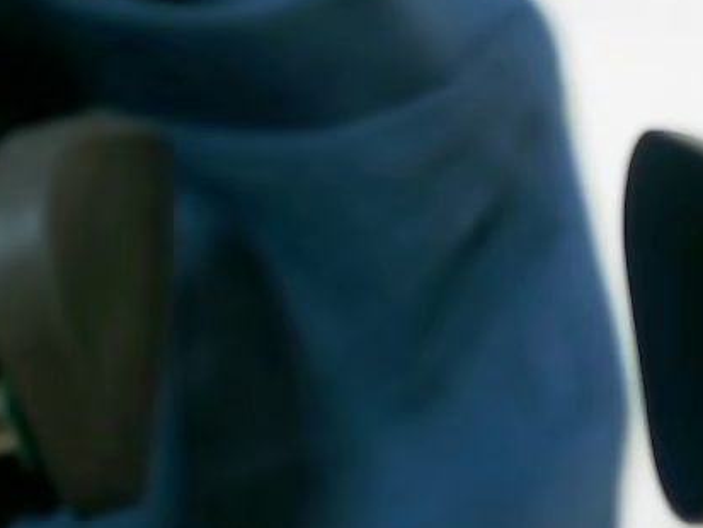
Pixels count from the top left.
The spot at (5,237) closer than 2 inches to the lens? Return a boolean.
false
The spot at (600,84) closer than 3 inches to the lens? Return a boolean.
false
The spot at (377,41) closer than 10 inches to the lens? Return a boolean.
true
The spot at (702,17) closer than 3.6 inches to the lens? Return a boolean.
false
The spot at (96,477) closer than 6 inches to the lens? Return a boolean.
true
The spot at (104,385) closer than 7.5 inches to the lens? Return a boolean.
true
